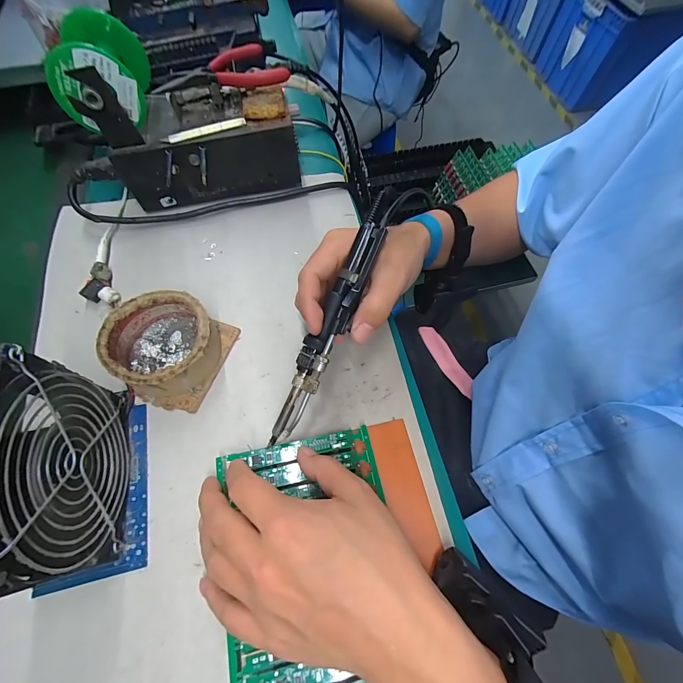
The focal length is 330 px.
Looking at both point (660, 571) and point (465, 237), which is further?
point (465, 237)

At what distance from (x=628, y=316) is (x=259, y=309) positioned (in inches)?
12.03

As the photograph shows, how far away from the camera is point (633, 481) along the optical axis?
0.259 metres

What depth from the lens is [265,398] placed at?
292 millimetres

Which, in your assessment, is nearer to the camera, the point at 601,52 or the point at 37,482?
the point at 37,482

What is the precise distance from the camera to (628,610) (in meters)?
0.294

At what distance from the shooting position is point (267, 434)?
0.278 metres

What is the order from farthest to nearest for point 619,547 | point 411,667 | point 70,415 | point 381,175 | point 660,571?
point 381,175 → point 619,547 → point 660,571 → point 70,415 → point 411,667

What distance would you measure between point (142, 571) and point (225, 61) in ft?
1.493

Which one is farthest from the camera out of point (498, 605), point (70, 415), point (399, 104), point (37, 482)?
point (399, 104)

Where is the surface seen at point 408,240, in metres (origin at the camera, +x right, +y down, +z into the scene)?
(0.056, -0.084, 0.278)

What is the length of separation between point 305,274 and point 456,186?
521 mm

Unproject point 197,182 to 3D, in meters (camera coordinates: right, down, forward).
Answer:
(-0.152, -0.167, 0.350)

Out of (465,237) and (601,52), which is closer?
(465,237)

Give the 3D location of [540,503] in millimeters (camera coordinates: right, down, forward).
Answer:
(214, 174, 357)

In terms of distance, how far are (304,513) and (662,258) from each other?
283mm

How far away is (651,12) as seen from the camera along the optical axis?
136.9 centimetres

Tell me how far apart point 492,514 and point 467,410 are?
139 mm

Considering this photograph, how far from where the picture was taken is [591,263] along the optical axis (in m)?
0.271

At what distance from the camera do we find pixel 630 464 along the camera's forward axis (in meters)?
0.261

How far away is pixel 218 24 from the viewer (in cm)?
36.5

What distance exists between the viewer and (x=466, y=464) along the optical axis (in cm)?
47.6

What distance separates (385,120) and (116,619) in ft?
3.461
